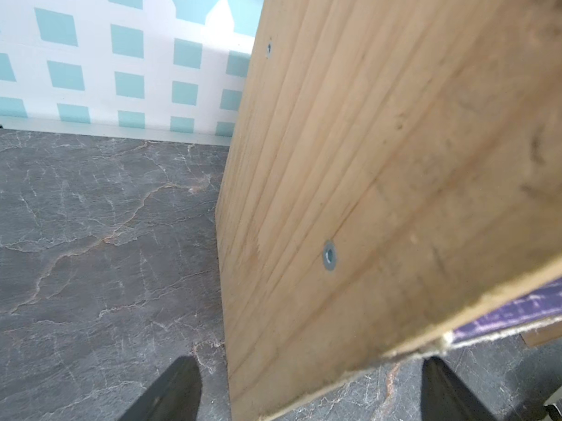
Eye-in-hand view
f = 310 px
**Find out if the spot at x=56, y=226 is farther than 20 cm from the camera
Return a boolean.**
True

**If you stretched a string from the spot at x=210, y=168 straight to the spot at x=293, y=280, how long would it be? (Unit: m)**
0.278 m or so.

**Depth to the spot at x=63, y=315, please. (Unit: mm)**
Approximately 266 mm.

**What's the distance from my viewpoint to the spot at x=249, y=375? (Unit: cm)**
Looks like 21.1 cm.

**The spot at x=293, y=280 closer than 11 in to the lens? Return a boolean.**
True

